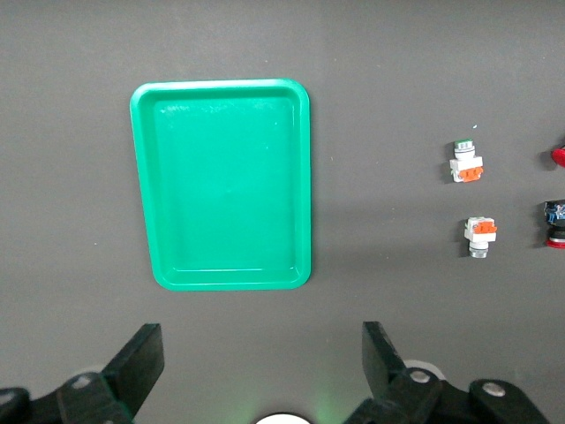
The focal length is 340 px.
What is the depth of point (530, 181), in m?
0.55
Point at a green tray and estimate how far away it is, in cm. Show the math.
Position in the image: (222, 146)
Edge pixels: (219, 81), (225, 289)
Apparent size = sqrt((225 - 219)^2 + (289 - 81)^2) = 208 px
Physical size ≈ 32.8 cm
Depth = focal length * physical size / apparent size = 340 * 32.8 / 208 = 53.6 cm
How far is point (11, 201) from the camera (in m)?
0.57
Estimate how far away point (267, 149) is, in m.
0.54
